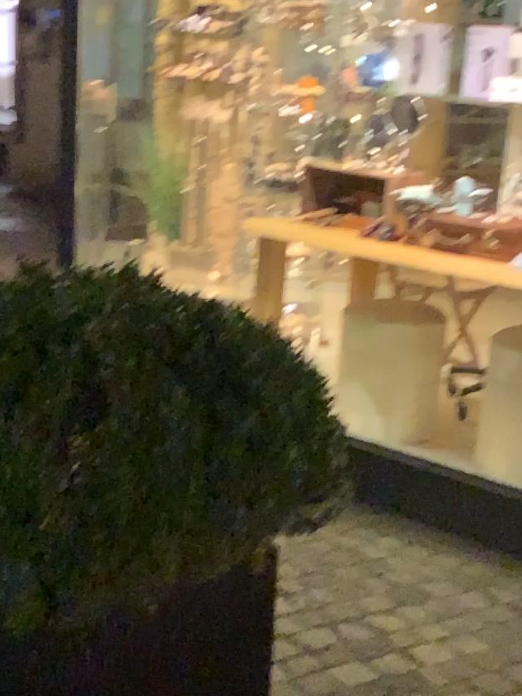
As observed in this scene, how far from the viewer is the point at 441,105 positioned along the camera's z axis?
4943mm

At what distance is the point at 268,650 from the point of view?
298 centimetres

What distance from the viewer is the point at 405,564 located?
140 inches

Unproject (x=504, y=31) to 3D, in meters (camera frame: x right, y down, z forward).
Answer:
(0.87, -1.12, 4.73)

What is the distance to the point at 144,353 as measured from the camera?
2020 millimetres

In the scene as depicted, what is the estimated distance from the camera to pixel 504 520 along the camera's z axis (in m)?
3.74

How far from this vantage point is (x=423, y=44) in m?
4.81

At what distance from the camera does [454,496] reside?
3.89 metres

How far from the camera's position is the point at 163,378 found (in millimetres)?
2007

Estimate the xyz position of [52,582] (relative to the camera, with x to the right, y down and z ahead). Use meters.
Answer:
(-0.31, 0.35, 1.95)

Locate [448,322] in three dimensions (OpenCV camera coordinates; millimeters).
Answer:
(680, -91, 4748)

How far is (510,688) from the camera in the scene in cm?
287
